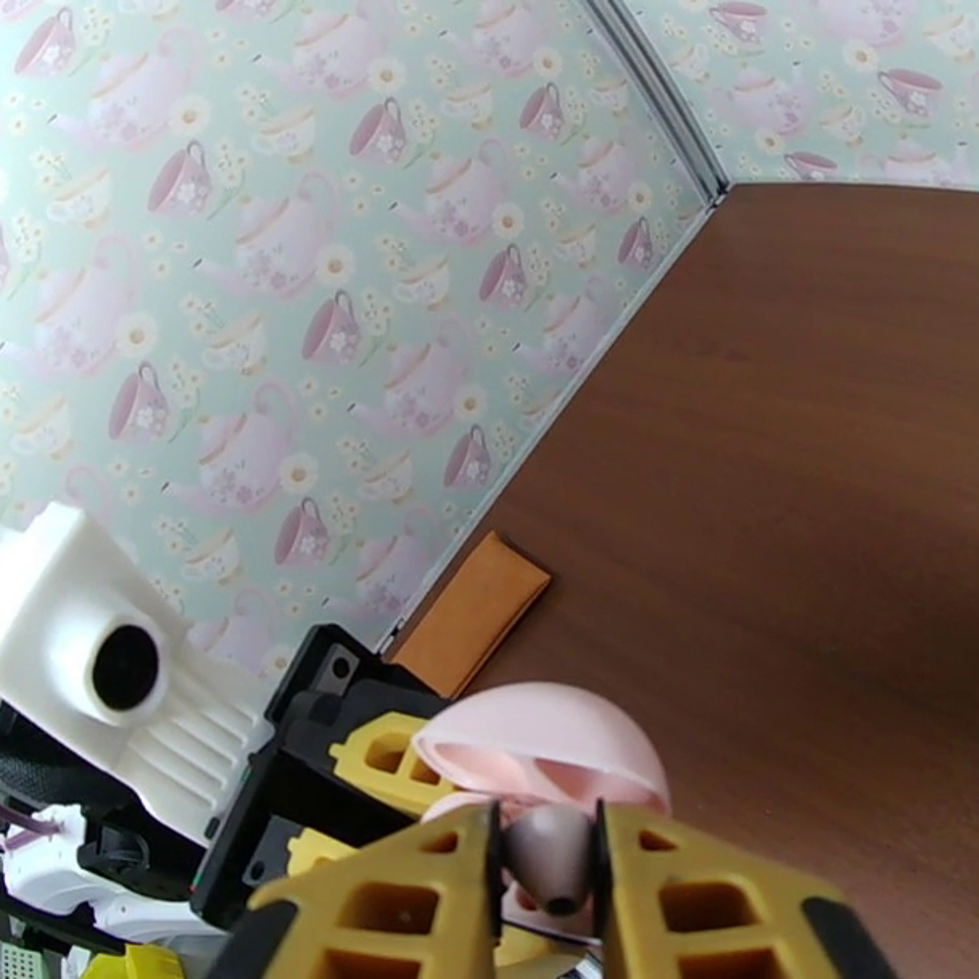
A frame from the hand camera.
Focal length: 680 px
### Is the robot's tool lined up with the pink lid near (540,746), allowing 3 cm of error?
yes

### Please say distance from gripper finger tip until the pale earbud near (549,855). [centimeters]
1.1 cm

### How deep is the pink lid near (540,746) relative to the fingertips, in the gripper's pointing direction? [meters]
0.010 m

